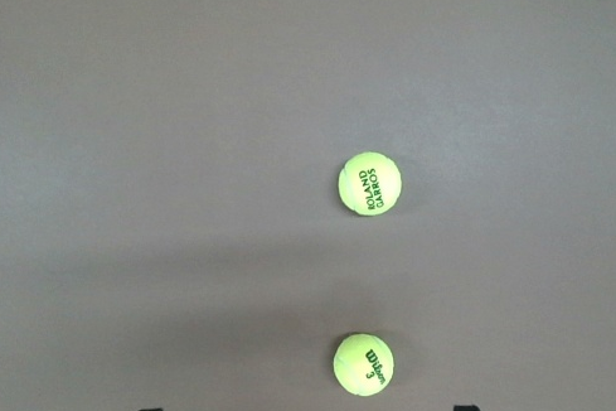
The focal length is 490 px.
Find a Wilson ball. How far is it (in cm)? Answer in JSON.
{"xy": [364, 364], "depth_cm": 52.3}
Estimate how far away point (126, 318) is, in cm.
58.3
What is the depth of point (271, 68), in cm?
54.9
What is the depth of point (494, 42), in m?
0.542
